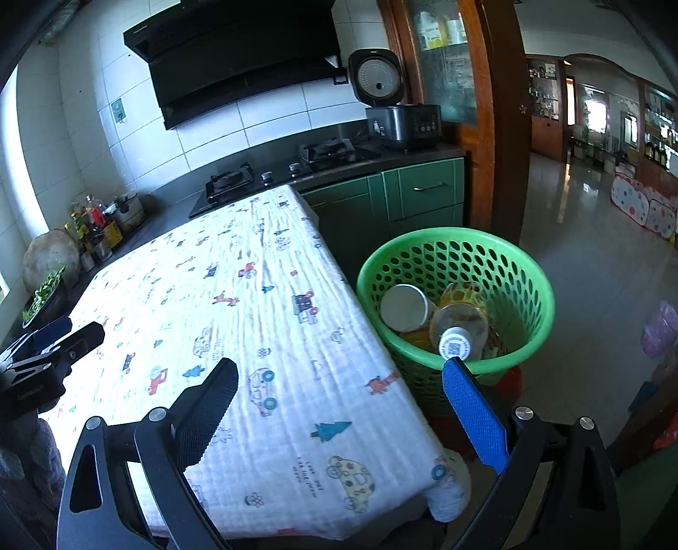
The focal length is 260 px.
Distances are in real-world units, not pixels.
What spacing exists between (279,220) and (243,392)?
15.28 inches

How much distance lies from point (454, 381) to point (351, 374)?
0.136 metres

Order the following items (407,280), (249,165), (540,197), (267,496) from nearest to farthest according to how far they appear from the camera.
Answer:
1. (267,496)
2. (407,280)
3. (249,165)
4. (540,197)

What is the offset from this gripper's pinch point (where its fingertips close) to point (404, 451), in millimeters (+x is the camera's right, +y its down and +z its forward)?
(48, 84, 31)

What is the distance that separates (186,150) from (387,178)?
3.244 ft

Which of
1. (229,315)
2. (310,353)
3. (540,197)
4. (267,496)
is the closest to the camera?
(267,496)

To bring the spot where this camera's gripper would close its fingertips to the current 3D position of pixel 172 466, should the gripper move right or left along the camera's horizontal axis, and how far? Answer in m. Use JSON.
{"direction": "left", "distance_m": 0.043}

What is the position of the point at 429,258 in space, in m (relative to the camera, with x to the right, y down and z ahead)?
(0.157, -0.051, 0.431)

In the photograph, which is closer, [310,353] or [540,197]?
[310,353]

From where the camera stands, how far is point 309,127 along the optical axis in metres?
1.141

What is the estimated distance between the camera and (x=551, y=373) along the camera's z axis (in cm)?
82.5

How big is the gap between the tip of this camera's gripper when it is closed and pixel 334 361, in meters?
0.113

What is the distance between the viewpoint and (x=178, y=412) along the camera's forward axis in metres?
0.067

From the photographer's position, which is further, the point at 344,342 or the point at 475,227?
the point at 475,227

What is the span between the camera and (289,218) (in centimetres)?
52.1

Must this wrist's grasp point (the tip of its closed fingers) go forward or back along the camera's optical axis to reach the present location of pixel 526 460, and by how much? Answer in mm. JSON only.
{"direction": "back", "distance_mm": 86}

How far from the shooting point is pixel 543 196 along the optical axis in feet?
6.742

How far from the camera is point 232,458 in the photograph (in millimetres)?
173

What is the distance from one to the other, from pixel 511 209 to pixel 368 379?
1.163 metres

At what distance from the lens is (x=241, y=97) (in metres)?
0.909

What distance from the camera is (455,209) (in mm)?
1038

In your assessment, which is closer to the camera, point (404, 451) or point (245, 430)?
point (404, 451)

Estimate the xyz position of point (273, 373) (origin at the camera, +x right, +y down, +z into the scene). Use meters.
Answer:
(-0.063, 0.084, 0.240)

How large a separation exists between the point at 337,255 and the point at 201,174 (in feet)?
2.704

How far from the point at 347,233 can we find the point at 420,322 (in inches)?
26.44

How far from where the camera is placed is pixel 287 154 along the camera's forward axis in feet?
3.872

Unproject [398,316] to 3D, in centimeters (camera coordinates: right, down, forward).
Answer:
(8.5, 4.1, 36.2)
